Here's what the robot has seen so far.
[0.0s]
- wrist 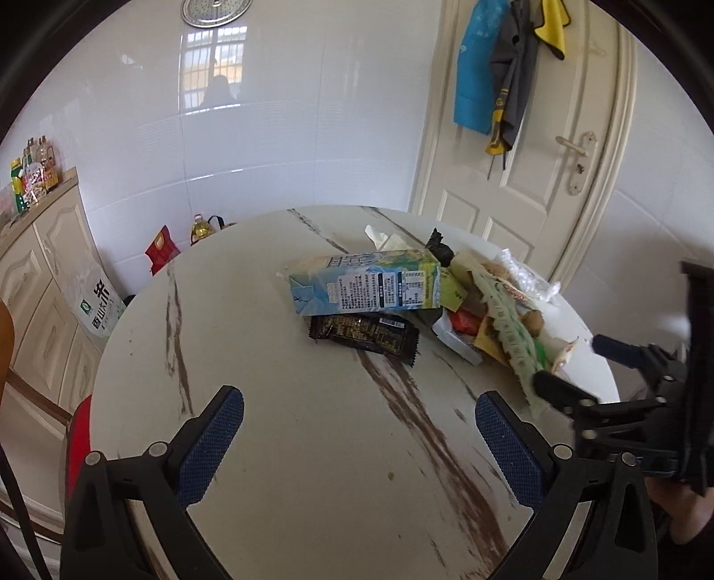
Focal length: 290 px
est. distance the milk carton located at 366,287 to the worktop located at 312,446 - 6 inches
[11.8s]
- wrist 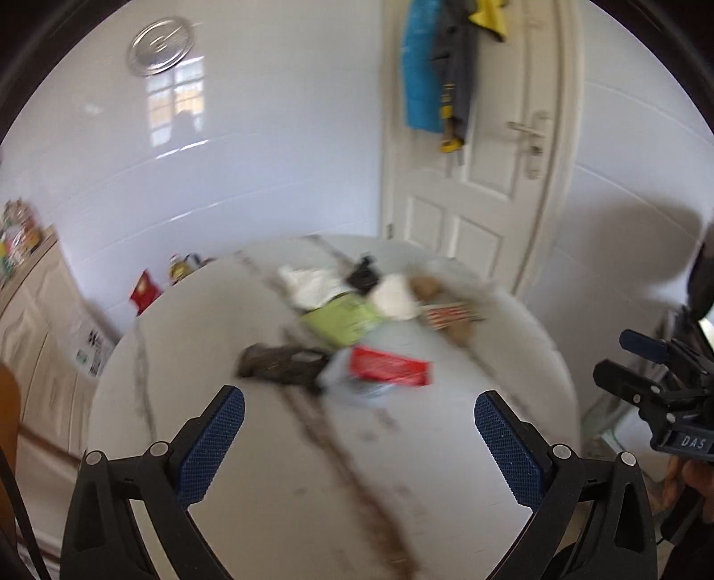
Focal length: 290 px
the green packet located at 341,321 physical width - 3 inches
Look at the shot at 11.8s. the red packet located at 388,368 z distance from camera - 10 inches
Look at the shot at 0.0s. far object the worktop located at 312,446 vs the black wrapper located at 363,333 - the black wrapper
